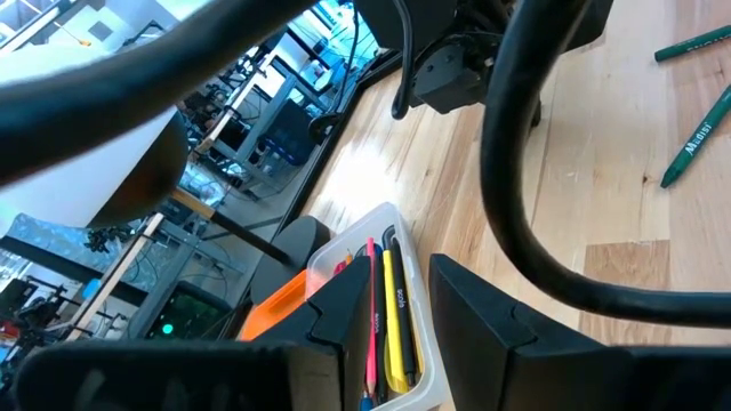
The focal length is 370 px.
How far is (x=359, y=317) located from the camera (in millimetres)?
75

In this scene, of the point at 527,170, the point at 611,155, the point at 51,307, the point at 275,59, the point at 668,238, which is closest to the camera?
the point at 668,238

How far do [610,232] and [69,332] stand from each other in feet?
10.750

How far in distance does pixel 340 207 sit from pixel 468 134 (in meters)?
0.226

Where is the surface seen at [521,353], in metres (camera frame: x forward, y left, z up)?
(0.056, -0.023, -0.022)

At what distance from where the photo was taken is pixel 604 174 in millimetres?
277

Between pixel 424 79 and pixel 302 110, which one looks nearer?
pixel 424 79

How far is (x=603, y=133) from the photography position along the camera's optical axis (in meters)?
0.298

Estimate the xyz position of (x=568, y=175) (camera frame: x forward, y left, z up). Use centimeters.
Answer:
(30.0, -16.3, 2.8)

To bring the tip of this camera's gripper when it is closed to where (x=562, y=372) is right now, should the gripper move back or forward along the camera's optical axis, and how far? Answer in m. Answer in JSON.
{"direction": "back", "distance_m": 0.064}

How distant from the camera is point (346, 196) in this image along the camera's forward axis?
57.3cm

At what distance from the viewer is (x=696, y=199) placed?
222mm

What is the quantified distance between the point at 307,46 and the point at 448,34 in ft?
12.467

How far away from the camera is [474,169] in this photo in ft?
1.277

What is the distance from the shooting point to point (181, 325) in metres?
2.695

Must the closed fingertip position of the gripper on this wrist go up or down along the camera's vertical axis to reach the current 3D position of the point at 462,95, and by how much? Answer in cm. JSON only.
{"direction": "up", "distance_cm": 10.9}

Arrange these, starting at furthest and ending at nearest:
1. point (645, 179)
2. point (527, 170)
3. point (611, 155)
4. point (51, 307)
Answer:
point (51, 307), point (527, 170), point (611, 155), point (645, 179)

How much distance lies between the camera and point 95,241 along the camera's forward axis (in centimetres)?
321.3

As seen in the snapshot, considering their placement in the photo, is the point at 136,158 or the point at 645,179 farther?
the point at 136,158

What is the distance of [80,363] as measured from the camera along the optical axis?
34 millimetres

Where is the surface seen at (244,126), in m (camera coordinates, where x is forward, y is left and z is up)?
(3.500, 1.166, 0.788)

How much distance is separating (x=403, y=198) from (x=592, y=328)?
0.874ft

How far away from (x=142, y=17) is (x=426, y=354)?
4601 mm

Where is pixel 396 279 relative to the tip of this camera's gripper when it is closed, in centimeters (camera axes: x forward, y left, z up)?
(23.6, -1.7, -4.6)

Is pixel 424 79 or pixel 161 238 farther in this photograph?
pixel 161 238

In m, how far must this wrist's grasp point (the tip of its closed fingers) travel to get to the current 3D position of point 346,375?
0.050

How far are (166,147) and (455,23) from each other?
326 mm
